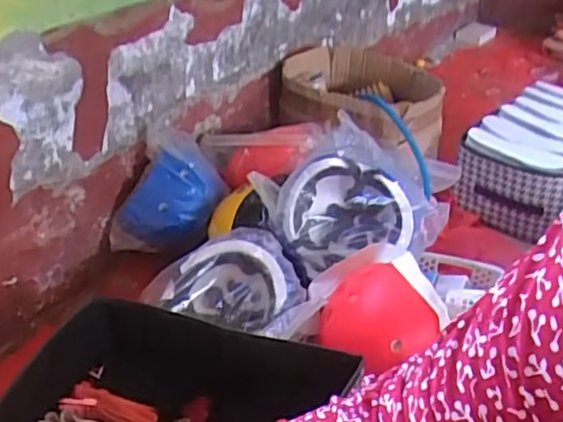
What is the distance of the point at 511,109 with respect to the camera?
1509 mm

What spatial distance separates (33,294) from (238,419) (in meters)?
0.47

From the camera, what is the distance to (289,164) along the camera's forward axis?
1371 millimetres

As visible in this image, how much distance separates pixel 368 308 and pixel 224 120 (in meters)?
0.67

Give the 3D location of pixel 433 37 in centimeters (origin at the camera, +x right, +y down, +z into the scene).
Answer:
(56.1, -64.0, 239.6)

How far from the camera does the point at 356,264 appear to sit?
3.646 ft

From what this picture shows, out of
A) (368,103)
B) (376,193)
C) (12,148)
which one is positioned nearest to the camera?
(12,148)

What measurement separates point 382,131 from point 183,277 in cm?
54.1

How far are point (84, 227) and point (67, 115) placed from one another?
21.6 centimetres

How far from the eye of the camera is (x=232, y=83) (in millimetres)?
1479

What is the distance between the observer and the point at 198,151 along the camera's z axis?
55.80 inches

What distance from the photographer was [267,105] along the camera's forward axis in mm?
1609

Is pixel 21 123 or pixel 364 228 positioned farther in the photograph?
pixel 364 228

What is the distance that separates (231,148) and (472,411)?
3.688 feet

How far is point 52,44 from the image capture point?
42.49 inches

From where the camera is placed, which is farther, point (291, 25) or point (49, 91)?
point (291, 25)

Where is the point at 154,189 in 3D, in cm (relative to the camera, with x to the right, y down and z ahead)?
(-23.7, -3.9, 123.0)

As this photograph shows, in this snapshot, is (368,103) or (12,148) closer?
(12,148)

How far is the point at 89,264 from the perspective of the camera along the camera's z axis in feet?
4.14

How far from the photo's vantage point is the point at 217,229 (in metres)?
1.23

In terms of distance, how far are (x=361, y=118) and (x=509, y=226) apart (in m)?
0.42

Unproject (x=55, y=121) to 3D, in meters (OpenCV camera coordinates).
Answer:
(-0.380, -0.151, 1.113)

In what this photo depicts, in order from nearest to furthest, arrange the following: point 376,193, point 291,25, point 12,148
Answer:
point 12,148 → point 376,193 → point 291,25
